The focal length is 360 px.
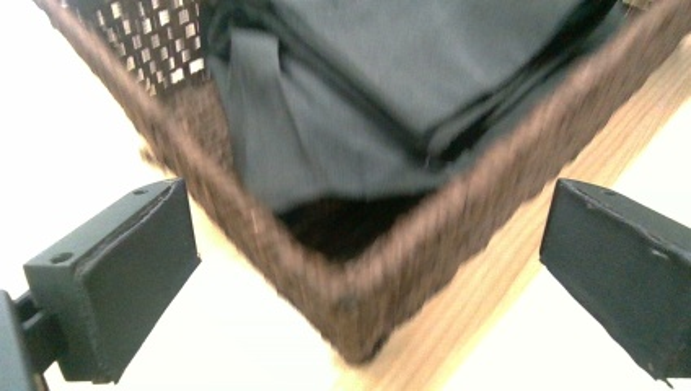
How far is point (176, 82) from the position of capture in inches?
11.48

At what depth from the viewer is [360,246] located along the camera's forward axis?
0.210 meters

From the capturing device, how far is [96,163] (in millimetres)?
254

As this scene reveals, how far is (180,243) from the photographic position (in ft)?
0.275

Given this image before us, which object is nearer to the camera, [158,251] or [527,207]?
[158,251]

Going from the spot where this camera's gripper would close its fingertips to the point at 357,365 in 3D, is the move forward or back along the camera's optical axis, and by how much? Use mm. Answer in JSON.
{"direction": "forward", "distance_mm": 67}

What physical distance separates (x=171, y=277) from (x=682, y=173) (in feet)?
0.952

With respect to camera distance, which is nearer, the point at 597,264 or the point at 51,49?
the point at 597,264

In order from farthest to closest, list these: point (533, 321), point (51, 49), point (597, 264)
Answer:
point (51, 49) > point (533, 321) > point (597, 264)

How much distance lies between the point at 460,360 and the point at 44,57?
1.359ft

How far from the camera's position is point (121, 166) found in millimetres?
251

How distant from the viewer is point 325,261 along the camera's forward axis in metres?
0.204

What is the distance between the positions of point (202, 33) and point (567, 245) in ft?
0.993

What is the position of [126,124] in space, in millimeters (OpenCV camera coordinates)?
(-169, -55, 270)

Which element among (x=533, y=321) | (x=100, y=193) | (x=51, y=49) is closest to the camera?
(x=533, y=321)

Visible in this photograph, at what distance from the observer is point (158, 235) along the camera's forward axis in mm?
76

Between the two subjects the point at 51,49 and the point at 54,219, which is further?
the point at 51,49

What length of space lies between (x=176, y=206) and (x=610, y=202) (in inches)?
3.77

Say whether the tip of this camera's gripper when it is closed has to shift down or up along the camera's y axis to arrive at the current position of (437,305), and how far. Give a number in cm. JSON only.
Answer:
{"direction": "down", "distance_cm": 5.8}

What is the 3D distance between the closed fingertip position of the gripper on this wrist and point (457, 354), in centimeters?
11.5

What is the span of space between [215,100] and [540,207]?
0.245 meters

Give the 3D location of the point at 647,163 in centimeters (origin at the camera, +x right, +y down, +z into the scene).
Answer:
(19.5, -2.1, 22.7)

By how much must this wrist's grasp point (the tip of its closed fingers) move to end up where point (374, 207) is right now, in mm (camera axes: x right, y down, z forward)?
(8, 5, 109)

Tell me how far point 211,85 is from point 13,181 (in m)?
0.154

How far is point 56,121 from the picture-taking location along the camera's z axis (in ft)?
0.909

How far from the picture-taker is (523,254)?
0.667ft

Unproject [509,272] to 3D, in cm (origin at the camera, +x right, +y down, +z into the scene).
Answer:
(9.2, 4.3, 19.9)
